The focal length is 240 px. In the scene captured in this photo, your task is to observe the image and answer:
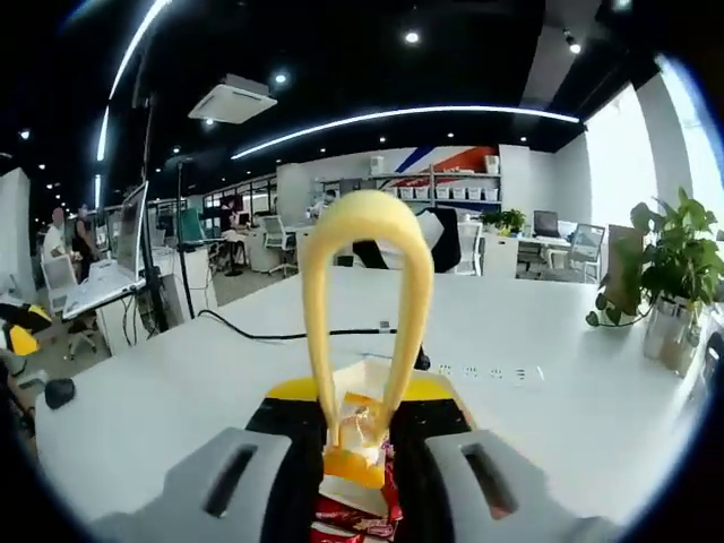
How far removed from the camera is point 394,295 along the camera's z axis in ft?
2.15

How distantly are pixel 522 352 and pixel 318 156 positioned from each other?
231.87 inches

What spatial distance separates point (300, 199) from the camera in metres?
5.55

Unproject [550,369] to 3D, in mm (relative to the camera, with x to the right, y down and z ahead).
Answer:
(309, 160, 266)

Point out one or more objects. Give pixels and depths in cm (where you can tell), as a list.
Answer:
- orange-wrapped snack (356, 439)
- potted plant (670, 272)
- power strip (487, 370): 30.6 cm
- container (364, 377): 30.0 cm

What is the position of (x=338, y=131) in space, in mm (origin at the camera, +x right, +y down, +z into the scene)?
(-415, -2878, 4352)

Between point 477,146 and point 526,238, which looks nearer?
point 526,238

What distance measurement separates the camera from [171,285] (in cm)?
153.8

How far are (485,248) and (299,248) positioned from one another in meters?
2.44

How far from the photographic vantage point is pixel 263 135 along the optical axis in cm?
379.0

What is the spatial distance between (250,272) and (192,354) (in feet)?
13.00

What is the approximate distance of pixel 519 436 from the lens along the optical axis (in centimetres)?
17.3

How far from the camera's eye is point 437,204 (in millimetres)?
4342

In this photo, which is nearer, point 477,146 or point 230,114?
point 230,114

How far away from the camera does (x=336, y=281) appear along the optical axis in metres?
0.82

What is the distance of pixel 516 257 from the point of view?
2.11 meters

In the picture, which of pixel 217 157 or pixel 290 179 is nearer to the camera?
pixel 217 157

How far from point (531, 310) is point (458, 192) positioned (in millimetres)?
4224
